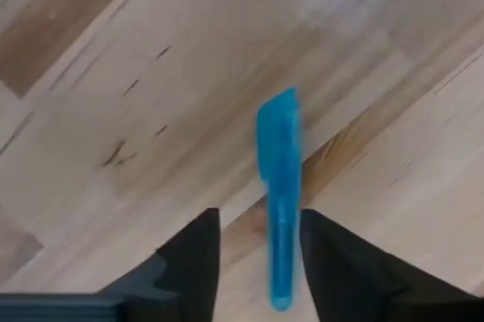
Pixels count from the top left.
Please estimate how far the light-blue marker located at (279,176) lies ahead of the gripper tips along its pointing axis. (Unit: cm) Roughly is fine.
2
